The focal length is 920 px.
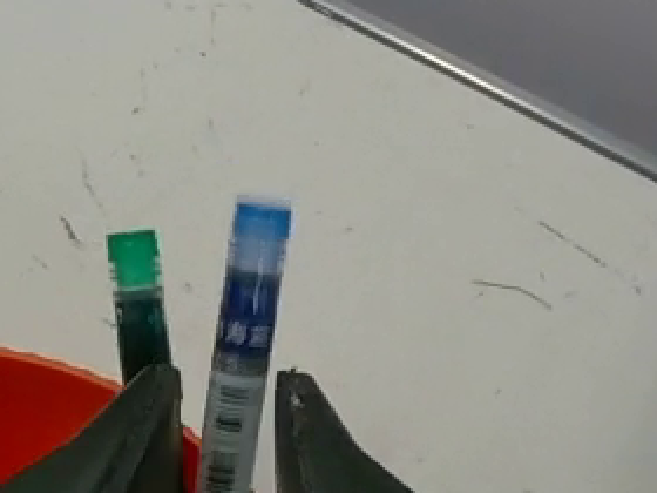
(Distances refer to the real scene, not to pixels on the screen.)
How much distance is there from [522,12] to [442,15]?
0.128ft

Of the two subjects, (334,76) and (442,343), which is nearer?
(442,343)

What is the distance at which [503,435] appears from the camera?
0.299 meters

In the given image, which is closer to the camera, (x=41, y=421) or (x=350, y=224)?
(x=41, y=421)

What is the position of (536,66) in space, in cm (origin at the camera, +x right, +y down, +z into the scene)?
(9.7, -8.4, 44.4)

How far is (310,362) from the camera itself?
301 mm

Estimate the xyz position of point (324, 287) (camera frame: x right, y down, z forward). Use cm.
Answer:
(-0.2, 1.5, 32.1)

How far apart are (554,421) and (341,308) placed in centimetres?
7.9

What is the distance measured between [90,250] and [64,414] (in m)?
0.202

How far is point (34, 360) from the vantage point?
0.177 meters

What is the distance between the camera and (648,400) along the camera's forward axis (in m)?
0.319

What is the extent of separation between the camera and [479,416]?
301 millimetres

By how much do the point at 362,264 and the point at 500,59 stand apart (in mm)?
169

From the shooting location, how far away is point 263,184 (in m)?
0.346

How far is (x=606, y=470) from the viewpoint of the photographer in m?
0.298

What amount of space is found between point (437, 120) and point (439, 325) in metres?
0.102

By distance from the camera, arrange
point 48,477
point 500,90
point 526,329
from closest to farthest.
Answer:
point 48,477
point 526,329
point 500,90

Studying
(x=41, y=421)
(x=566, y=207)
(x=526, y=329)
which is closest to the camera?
(x=41, y=421)

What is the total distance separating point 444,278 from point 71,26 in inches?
7.32

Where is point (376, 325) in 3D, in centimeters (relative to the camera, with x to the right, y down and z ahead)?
(1.6, 2.7, 31.6)

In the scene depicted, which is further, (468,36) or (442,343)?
(468,36)

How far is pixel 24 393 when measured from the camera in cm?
17.9

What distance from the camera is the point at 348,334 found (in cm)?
31.1
